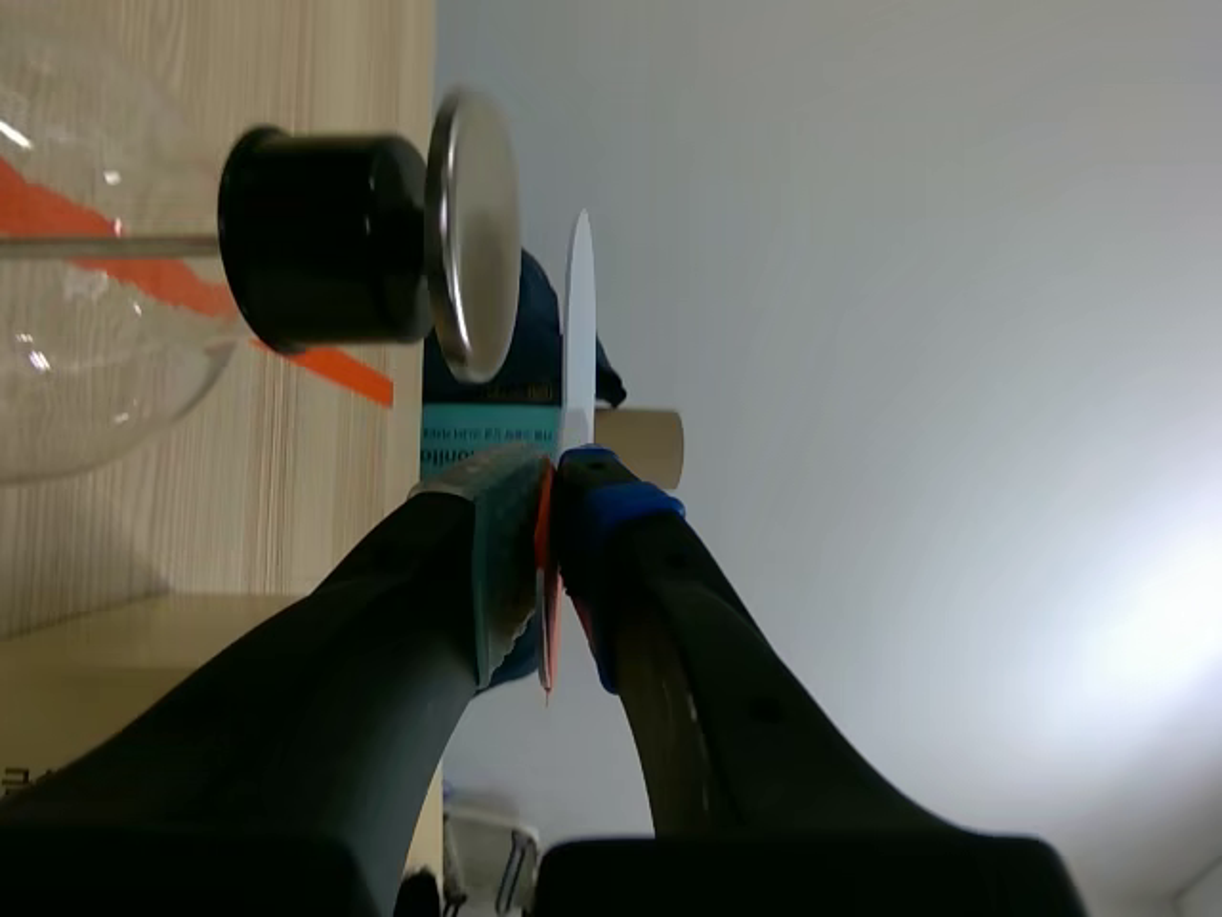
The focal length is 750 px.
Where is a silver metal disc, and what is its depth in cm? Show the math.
Pixel: (472, 224)
Endpoints: (472, 92), (472, 383)
Size in the image = 383 - 92 = 291 px
True size: about 4.9 cm
Distance = focal length * true size / size in the image = 750 * 4.9 / 291 = 12.6 cm
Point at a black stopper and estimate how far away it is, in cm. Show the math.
Pixel: (319, 220)
Endpoints: (319, 136), (327, 342)
Size in the image = sqrt((327 - 319)^2 + (342 - 136)^2) = 206 px
True size: about 3.4 cm
Distance = focal length * true size / size in the image = 750 * 3.4 / 206 = 12.4 cm
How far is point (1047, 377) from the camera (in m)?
1.17
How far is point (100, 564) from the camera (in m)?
0.25
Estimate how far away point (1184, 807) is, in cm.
196.4
